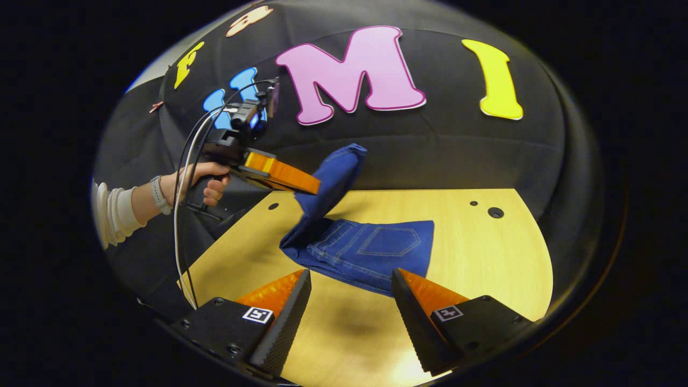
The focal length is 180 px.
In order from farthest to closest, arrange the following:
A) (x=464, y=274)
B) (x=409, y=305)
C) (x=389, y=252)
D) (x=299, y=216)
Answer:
(x=299, y=216) → (x=389, y=252) → (x=464, y=274) → (x=409, y=305)

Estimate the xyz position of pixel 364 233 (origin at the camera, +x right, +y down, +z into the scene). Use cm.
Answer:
(5.4, 11.4, 47.2)

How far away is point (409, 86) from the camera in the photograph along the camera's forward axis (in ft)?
1.021

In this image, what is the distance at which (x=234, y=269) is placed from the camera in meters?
0.448

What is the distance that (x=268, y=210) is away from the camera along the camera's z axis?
0.761 metres

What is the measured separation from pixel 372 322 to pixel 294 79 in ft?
2.287

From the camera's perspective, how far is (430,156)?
1.515ft

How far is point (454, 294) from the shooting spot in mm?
83

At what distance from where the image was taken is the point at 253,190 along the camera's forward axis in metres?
0.929

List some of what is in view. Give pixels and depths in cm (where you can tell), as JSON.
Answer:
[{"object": "jeans", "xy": [370, 250], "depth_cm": 40.4}, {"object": "table", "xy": [500, 263]}]

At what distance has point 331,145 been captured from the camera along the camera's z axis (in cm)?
53.0

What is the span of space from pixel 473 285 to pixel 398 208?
1.216ft

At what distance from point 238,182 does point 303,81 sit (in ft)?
2.578

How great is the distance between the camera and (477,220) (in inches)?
15.33

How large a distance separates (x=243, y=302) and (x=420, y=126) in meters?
0.504

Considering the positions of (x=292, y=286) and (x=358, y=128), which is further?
(x=358, y=128)

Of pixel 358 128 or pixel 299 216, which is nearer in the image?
pixel 358 128

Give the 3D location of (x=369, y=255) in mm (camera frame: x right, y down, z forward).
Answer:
(59, 156, 388)
